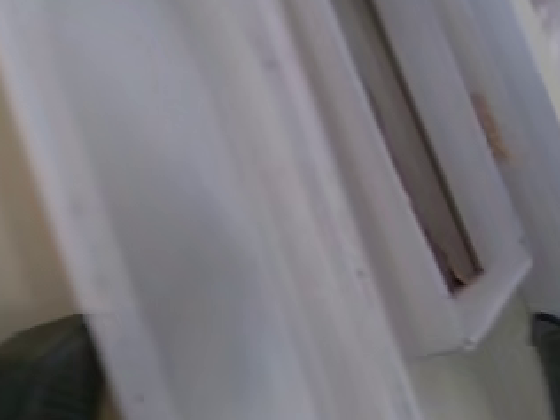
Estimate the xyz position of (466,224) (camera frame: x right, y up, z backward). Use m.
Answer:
(0.068, -0.006, -0.258)

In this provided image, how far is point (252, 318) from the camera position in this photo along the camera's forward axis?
134 mm

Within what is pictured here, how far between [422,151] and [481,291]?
2.21 inches

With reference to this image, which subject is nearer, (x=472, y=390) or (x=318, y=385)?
(x=318, y=385)

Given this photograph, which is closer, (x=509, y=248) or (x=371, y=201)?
(x=371, y=201)

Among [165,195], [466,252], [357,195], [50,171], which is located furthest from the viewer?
[466,252]

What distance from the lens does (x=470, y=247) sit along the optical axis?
253 mm

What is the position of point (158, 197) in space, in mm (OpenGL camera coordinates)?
(-21, 2, -123)

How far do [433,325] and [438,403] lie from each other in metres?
0.030

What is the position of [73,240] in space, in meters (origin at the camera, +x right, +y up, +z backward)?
(-0.027, -0.004, -0.092)

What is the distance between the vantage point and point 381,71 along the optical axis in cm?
25.3

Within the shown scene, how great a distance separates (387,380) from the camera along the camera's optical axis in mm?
153

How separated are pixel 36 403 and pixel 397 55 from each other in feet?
0.716

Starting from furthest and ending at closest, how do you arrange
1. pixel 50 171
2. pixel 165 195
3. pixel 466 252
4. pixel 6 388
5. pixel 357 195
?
pixel 466 252 > pixel 357 195 > pixel 165 195 > pixel 50 171 > pixel 6 388

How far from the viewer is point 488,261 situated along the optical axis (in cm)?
25.4

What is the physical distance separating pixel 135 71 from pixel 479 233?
16.7 cm

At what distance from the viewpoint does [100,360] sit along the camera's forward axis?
9.0 cm

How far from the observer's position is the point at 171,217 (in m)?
0.124

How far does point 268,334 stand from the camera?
136 mm

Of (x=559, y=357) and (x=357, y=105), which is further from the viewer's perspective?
(x=357, y=105)

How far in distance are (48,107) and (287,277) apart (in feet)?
0.222

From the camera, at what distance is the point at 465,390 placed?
0.212m

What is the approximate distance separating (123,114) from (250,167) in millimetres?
38
